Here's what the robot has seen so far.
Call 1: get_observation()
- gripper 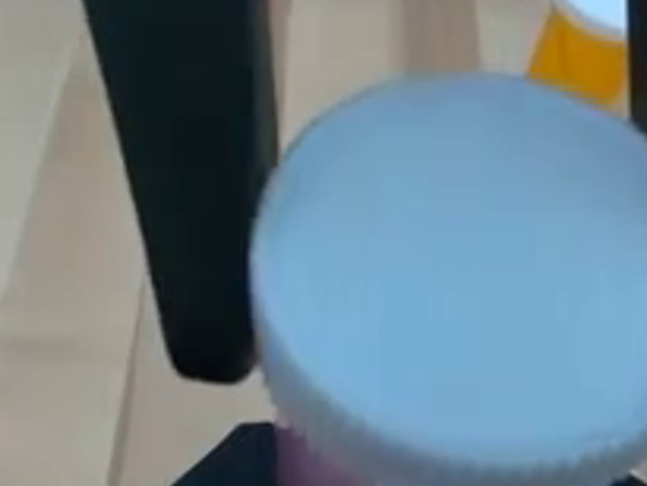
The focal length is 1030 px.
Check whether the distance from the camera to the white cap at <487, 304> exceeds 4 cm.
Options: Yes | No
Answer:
Yes
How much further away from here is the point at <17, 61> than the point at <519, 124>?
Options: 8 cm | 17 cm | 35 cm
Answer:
35 cm
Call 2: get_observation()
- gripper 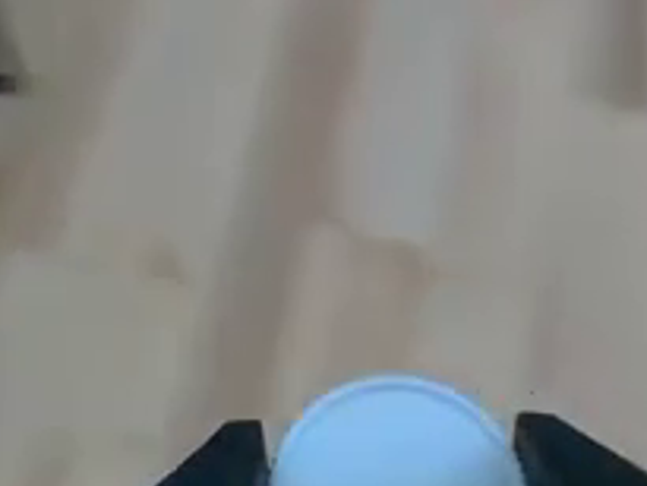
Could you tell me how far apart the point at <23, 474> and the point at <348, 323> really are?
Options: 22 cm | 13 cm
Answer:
13 cm
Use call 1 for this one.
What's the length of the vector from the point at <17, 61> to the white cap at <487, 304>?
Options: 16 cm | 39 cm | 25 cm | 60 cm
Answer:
39 cm
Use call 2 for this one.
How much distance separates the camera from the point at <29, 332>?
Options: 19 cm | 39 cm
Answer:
39 cm
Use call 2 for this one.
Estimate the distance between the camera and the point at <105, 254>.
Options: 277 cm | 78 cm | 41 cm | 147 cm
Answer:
41 cm
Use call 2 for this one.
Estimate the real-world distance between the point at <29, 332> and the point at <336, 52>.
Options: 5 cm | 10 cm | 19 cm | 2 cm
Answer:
19 cm
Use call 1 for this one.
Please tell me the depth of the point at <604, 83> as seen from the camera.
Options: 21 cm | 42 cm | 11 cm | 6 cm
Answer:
42 cm
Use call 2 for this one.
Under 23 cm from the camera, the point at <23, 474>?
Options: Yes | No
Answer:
No
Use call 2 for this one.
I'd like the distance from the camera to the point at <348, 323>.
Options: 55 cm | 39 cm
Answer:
39 cm
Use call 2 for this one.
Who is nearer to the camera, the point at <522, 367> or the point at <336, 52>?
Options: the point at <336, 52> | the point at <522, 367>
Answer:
the point at <522, 367>
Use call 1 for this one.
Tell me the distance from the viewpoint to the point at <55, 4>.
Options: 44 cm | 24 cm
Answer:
44 cm
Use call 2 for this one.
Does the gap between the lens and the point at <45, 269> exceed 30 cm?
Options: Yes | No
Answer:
Yes
